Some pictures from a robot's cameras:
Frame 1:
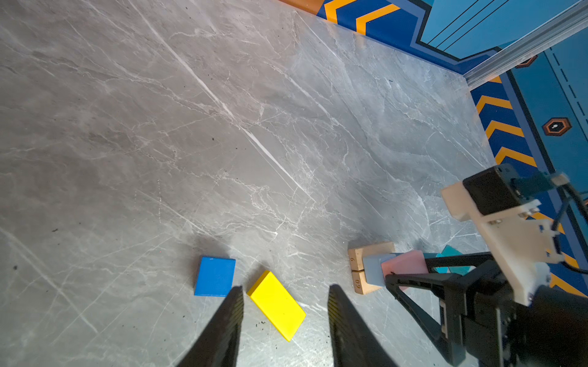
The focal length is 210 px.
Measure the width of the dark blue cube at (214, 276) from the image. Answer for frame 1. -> 30 mm
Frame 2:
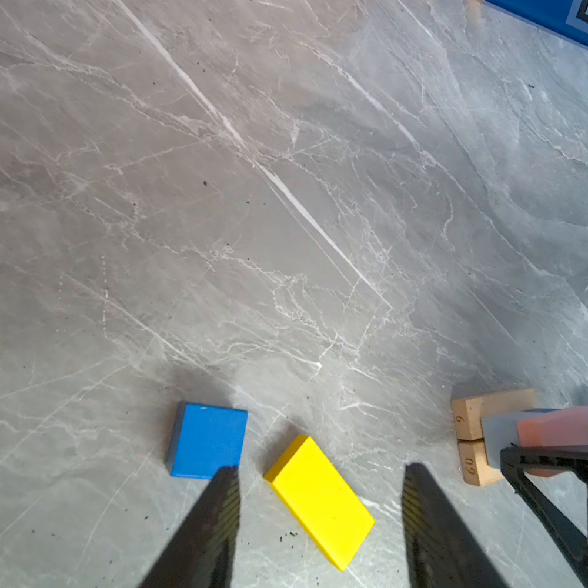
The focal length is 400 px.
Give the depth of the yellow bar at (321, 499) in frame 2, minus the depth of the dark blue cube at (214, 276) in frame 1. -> 32 mm
